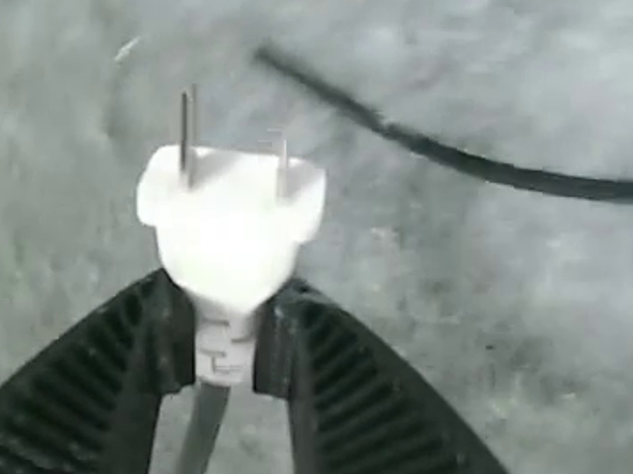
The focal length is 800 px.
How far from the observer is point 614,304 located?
16.6cm

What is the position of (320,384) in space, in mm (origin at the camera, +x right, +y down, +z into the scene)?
(1, 19, 105)

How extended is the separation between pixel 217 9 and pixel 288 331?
7.0 centimetres

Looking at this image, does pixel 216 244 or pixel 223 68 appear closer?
pixel 216 244

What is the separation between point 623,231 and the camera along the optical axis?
157 millimetres

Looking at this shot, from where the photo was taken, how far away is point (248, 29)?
0.151 meters

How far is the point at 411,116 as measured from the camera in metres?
0.154

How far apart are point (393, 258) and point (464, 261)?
14mm

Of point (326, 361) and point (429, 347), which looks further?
point (429, 347)

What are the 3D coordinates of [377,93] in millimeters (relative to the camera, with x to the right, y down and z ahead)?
(12, -28, 153)

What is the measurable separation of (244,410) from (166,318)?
0.092 meters

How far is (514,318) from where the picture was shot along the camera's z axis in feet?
0.563

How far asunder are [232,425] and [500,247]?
82mm

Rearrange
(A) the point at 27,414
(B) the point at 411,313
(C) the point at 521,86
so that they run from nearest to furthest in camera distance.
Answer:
(A) the point at 27,414, (C) the point at 521,86, (B) the point at 411,313

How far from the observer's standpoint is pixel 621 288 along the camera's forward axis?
0.164 metres

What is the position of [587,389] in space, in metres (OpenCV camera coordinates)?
(0.057, 0.032, 0.177)

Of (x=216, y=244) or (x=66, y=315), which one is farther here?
(x=66, y=315)

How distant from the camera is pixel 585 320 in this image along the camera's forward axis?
0.553ft

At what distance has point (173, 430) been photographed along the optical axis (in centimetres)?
20.5

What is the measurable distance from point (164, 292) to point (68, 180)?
2.84 inches

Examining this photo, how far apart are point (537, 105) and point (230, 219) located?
7.0 centimetres

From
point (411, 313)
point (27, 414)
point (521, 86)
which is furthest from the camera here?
point (411, 313)

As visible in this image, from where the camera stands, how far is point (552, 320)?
17.0 cm
